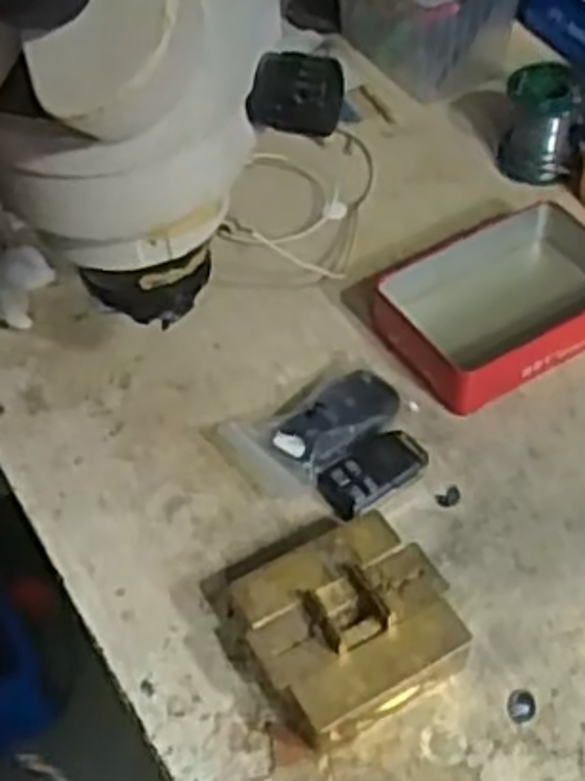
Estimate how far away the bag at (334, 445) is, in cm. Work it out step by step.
Edges: (240, 468), (398, 391)
Actual span: about 8.9 cm
Span in pixels = sqrt((398 - 240)^2 + (468 - 391)^2) = 176 px
Focal length: about 1070 px
Depth = focal length * actual span / span in pixels = 1070 * 8.9 / 176 = 54.1 cm
